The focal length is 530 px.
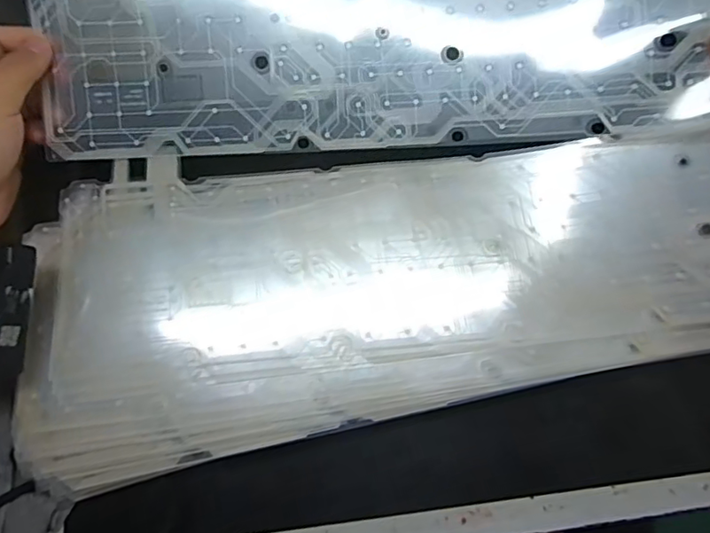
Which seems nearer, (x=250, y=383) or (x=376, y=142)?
(x=250, y=383)

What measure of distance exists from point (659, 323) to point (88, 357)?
34.0 centimetres

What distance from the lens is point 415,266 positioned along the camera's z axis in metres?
0.33

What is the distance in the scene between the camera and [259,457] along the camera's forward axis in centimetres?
32.7

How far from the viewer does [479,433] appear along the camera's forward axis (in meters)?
0.34

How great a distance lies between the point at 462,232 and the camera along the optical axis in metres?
0.34

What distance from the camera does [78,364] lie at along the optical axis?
0.31 meters

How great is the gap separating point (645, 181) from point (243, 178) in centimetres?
25.8

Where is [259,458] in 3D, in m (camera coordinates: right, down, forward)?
(-0.057, 0.113, 0.327)

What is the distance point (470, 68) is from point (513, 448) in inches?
9.44

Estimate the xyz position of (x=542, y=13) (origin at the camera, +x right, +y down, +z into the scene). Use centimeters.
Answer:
(12.0, -16.2, 33.1)

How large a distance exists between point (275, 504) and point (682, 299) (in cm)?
27.2

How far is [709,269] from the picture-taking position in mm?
330

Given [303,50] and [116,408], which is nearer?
[116,408]

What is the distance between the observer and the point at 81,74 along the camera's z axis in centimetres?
33.4

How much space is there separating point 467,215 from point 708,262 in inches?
5.74

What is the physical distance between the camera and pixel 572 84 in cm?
33.1

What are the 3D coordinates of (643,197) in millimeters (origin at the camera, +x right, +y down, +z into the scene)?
(182, -44, 339)

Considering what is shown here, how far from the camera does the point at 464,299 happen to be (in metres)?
0.33

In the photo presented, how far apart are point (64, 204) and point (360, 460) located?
0.25 meters
